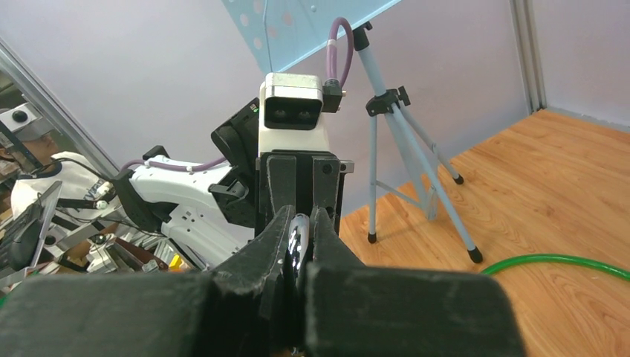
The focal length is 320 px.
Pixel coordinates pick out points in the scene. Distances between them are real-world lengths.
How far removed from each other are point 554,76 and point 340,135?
1.745 feet

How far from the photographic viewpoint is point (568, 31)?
0.669 m

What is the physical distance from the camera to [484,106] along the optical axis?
0.836m

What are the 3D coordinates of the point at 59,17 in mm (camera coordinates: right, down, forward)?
(-488, -308, 612)

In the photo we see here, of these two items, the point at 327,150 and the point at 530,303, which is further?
the point at 530,303

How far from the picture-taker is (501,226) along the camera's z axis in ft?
1.939

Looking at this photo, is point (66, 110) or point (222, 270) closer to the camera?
point (222, 270)

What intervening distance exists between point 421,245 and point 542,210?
0.224m

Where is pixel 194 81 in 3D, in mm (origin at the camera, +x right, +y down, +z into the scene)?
(-258, -209, 697)

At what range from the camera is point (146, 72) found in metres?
0.675

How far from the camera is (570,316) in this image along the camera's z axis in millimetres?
427

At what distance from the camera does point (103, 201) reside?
2.729 feet

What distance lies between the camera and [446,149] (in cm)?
87.1

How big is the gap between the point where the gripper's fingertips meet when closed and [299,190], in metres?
0.087

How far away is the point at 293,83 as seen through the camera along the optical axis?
0.732 feet

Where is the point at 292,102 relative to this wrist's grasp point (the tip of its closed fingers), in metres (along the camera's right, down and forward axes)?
(-0.008, -0.070, 0.075)

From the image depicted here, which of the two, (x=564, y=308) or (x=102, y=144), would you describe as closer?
(x=564, y=308)

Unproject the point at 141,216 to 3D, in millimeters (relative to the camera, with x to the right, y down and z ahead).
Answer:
(-275, 65, 512)

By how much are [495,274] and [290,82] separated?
493mm

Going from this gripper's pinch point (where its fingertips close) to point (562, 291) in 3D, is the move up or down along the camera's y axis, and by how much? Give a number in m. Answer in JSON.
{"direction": "down", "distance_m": 0.147}

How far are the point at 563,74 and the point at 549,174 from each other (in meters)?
0.272

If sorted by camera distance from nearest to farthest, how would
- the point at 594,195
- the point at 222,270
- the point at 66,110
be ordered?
1. the point at 222,270
2. the point at 594,195
3. the point at 66,110

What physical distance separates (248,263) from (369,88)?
0.740 meters

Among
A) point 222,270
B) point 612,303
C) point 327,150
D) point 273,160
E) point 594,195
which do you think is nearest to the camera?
point 222,270

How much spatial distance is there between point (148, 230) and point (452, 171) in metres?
0.626

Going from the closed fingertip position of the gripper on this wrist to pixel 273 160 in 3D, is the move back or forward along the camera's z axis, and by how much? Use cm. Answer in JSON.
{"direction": "forward", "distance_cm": 8.4}

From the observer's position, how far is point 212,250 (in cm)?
54.4
